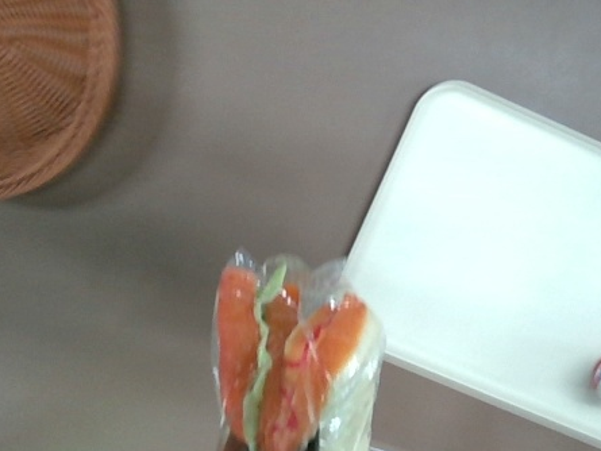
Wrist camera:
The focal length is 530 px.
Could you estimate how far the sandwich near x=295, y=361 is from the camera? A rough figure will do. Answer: 7 inches
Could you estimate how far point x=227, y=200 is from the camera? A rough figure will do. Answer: 20 inches
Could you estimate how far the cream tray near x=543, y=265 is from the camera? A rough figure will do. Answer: 19 inches
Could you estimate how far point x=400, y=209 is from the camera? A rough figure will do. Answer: 19 inches
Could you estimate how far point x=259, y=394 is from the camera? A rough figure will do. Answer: 6 inches
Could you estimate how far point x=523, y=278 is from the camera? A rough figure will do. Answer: 19 inches
